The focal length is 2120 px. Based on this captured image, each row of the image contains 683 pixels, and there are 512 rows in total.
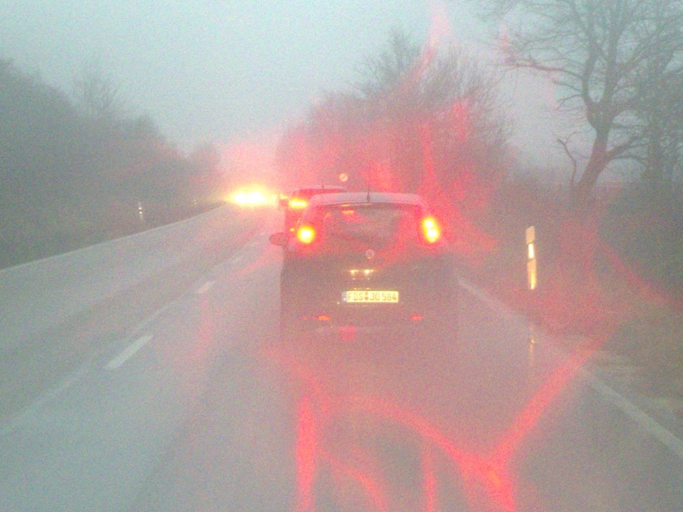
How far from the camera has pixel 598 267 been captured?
28910mm

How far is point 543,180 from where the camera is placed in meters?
29.0

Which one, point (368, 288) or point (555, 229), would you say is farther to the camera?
point (555, 229)

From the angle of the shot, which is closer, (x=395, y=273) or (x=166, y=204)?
(x=395, y=273)

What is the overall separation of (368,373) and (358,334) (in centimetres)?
36

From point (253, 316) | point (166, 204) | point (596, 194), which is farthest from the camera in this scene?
point (166, 204)

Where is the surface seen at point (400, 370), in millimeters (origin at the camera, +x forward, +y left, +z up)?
(18650, -515, -999)

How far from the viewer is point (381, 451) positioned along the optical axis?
1869 centimetres

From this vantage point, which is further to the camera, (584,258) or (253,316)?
(584,258)

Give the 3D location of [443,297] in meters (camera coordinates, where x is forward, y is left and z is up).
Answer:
(18.66, -0.90, -0.37)

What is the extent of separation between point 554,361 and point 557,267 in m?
1.29

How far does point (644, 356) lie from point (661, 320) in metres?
3.80

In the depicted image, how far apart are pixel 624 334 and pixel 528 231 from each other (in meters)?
7.92

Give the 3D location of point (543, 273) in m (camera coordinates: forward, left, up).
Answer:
(28.99, -2.77, -0.24)

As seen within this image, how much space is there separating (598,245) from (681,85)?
2279 cm

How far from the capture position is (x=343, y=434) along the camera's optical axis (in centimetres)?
1874

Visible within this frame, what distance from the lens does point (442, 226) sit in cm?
1873

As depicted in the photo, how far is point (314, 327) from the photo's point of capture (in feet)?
61.1

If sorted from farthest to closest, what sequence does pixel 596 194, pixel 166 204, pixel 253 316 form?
pixel 166 204 > pixel 596 194 > pixel 253 316

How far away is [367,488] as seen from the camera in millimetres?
18611

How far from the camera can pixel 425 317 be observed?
18651 millimetres

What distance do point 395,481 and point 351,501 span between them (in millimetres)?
429

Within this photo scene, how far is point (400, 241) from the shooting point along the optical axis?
18.7 metres
